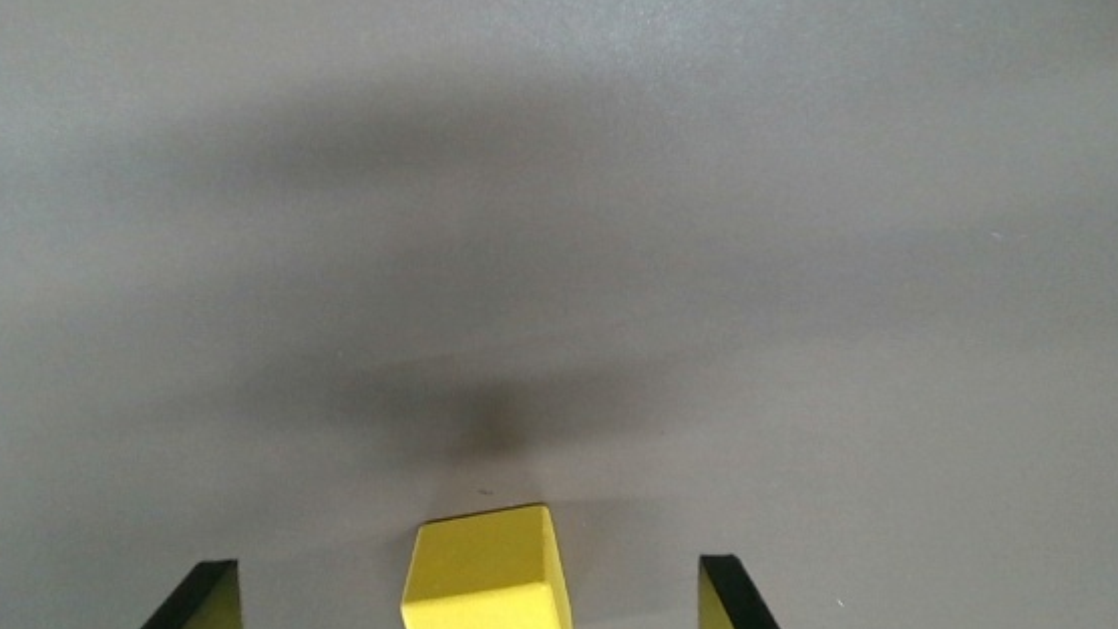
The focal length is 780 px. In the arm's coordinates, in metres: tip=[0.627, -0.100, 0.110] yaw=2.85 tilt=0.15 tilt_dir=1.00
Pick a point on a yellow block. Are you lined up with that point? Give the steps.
Yellow block: at (483, 605)
Where the gripper would land: (501, 371)
Offset right in the picture ≈ -0.004 m
Offset up in the picture ≈ -0.062 m
Picture right, in the arm's axes = (cos(yaw), sin(yaw)) = (cos(2.85), sin(2.85)) = (-0.958, 0.287)
Picture up, in the arm's axes = (-sin(yaw), cos(yaw)) = (-0.287, -0.958)
Move = offset right × picture right + offset up × picture up = -0.004 × (-0.958, 0.287) + (-0.062) × (-0.287, -0.958) = (0.022, 0.058) m
New position = tip + move = (0.627, -0.100) + (0.022, 0.058) = (0.649, -0.042) m
Length of the move = √(0.022² + 0.058²) = 0.062 m
Lined up (within 0.02 m)? 0.062 ≥ 0.02, so no
